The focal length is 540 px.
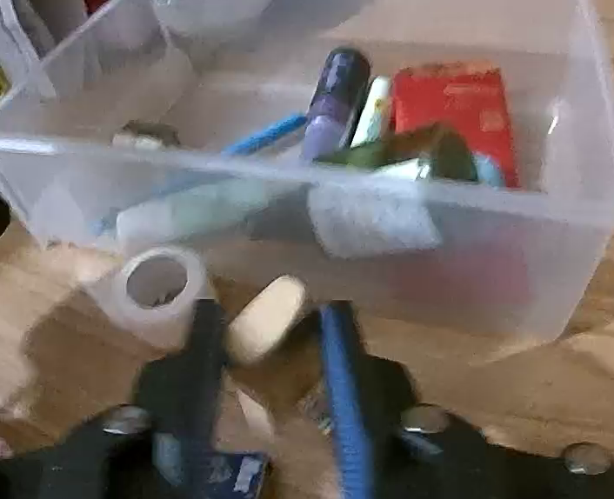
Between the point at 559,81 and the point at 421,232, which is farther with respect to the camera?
the point at 559,81

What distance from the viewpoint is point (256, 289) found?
0.225 metres

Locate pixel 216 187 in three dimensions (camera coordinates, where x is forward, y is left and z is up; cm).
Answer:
(17.4, 3.0, 2.0)

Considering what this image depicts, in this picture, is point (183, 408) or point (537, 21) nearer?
point (183, 408)

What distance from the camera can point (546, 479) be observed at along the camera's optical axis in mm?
71

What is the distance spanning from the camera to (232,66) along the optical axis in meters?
0.327

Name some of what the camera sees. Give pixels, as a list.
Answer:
- clear plastic box (537, 269)
- clear tape roll (158, 282)

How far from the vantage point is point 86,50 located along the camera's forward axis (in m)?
0.257

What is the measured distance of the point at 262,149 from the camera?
0.282 m

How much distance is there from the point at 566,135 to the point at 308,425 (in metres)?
0.188

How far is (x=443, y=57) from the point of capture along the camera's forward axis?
27.5 cm

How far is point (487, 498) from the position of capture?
6.4 centimetres

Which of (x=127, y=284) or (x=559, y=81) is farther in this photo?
(x=559, y=81)

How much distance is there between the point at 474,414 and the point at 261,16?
24.0 centimetres

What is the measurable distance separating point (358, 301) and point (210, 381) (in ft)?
0.402

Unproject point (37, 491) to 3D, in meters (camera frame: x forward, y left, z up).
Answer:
(0.066, 0.038, -0.037)

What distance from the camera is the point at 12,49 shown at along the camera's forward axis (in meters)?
0.336

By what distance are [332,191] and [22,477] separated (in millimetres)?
115
